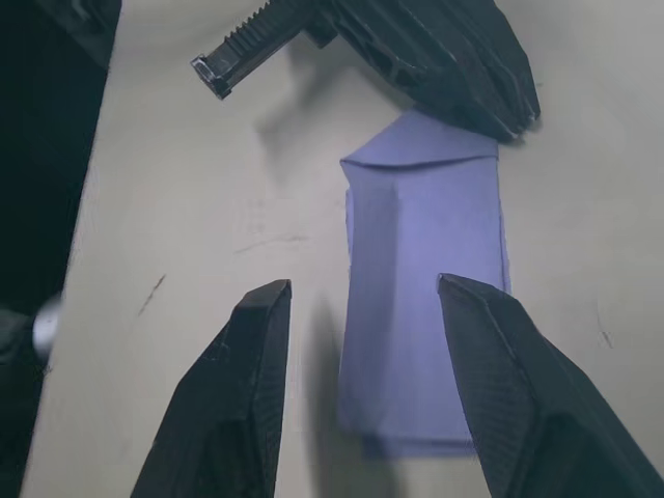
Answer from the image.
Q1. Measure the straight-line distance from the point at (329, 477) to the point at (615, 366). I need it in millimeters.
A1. roughly 74 millimeters

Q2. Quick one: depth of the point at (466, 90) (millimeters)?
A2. Approximately 117 millimeters.

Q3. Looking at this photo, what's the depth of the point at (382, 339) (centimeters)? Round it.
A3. I'd estimate 11 centimeters.

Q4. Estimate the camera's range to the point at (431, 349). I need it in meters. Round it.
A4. Close to 0.11 meters.

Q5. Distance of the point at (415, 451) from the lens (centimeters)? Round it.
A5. 10 centimeters or so.

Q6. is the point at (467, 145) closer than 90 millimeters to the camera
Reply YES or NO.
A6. NO.

